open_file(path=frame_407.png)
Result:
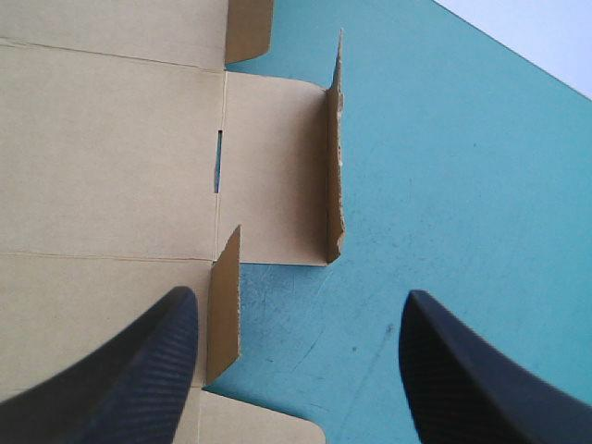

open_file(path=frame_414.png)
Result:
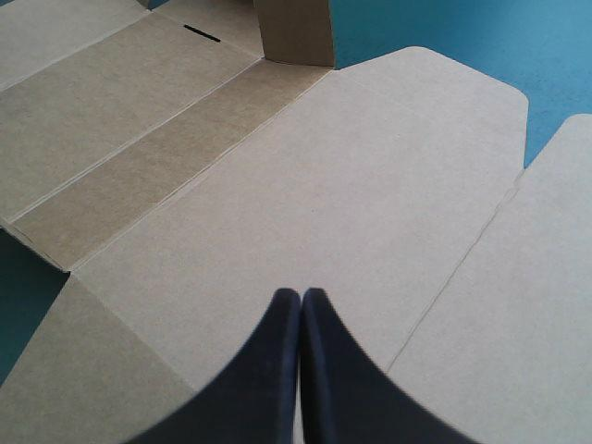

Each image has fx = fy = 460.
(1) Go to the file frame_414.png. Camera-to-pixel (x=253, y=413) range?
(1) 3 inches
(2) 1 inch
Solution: (1) 3 inches
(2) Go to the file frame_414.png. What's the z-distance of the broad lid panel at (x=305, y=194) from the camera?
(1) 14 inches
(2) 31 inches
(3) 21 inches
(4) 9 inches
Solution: (1) 14 inches
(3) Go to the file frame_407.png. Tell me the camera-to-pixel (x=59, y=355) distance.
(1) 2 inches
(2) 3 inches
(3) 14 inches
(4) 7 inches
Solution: (3) 14 inches
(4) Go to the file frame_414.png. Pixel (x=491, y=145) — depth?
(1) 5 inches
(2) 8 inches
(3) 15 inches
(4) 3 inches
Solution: (3) 15 inches
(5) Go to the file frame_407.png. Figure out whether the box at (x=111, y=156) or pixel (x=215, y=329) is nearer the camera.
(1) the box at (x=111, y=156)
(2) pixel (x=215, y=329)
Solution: (2) pixel (x=215, y=329)
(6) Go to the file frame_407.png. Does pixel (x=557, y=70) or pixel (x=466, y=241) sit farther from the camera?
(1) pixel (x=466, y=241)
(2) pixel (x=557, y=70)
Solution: (2) pixel (x=557, y=70)
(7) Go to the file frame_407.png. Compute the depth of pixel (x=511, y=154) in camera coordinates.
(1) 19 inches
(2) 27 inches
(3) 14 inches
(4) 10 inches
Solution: (1) 19 inches
